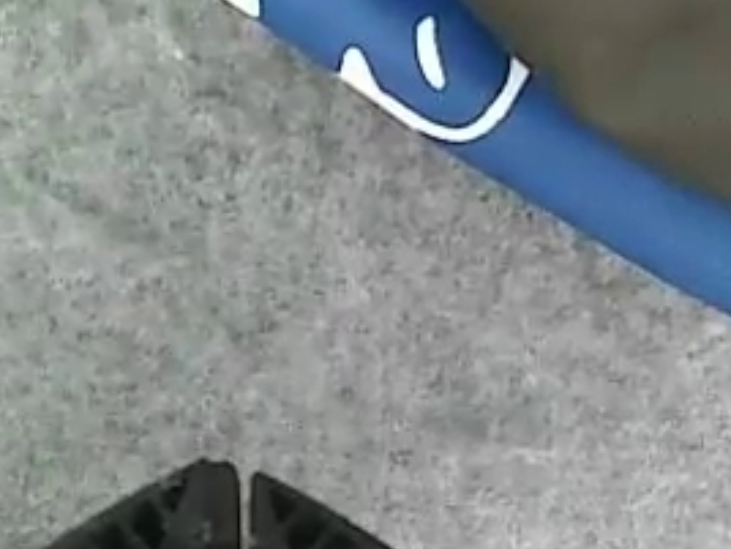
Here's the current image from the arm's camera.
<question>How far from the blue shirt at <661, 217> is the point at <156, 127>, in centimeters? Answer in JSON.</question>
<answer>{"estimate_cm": 9.4}</answer>
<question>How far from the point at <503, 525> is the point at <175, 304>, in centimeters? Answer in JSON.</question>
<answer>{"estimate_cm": 8.3}</answer>
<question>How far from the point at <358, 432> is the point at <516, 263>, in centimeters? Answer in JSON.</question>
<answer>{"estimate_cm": 4.6}</answer>
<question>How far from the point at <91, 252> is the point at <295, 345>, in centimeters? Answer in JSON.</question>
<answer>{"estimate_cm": 4.3}</answer>
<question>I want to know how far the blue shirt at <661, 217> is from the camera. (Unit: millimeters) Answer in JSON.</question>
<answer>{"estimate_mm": 183}</answer>
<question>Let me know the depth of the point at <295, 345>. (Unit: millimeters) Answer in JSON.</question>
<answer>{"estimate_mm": 240}</answer>
